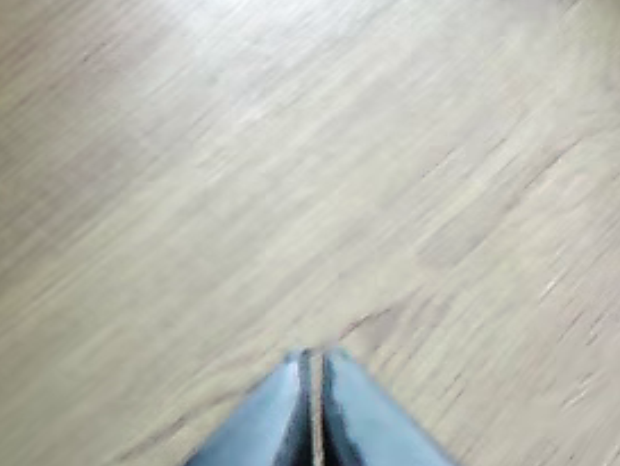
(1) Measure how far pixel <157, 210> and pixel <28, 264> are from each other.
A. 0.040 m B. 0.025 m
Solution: A
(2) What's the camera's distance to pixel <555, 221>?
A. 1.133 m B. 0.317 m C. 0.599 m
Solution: B
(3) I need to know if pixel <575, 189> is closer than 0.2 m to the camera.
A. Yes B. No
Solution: B
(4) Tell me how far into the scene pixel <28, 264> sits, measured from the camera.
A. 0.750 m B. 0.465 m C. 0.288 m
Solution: C
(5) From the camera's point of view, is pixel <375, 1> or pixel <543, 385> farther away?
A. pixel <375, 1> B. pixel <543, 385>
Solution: A
